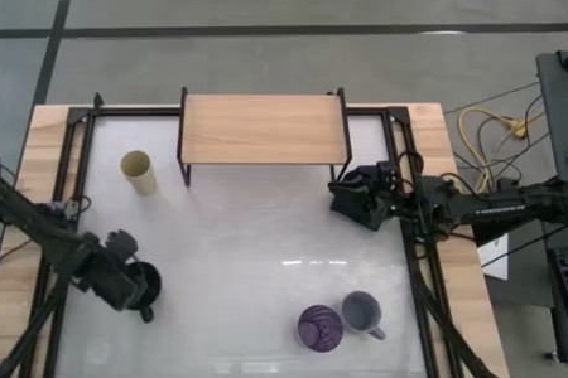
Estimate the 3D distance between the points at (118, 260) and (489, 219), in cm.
79.6
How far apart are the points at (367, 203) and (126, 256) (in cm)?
50.3
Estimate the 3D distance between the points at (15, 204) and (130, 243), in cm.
24.9
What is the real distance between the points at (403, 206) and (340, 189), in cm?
13.4
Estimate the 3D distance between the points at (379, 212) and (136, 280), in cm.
50.3
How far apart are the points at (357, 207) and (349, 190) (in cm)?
3.8
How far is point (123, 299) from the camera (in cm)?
71.7
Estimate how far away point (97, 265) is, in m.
0.72
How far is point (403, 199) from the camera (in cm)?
83.4
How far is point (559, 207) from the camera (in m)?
0.78
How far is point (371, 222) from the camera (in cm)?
77.9
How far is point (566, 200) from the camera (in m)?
0.81
